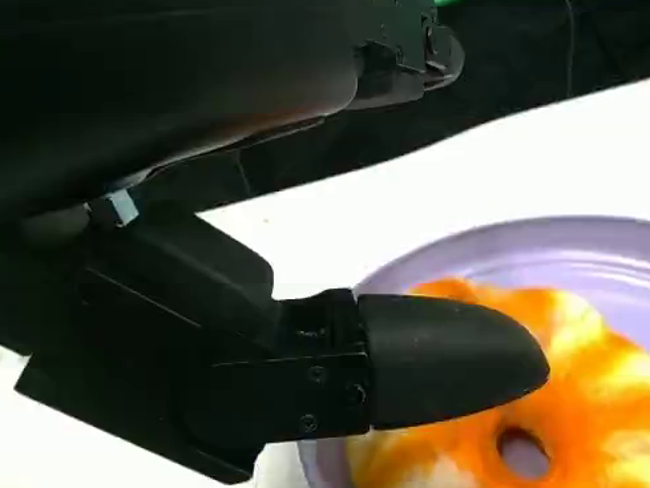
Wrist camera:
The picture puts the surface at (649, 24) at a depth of sixty-three centimetres.
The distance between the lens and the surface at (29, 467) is twenty-five centimetres.
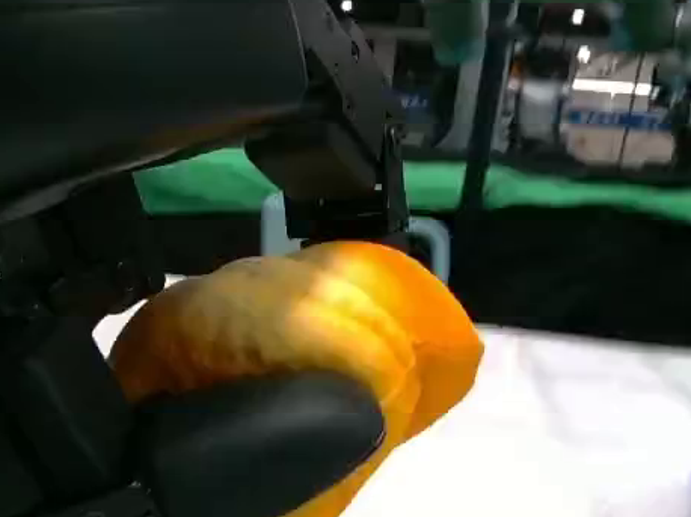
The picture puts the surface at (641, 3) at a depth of one hundred centimetres.
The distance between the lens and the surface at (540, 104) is one hundred eighteen centimetres.
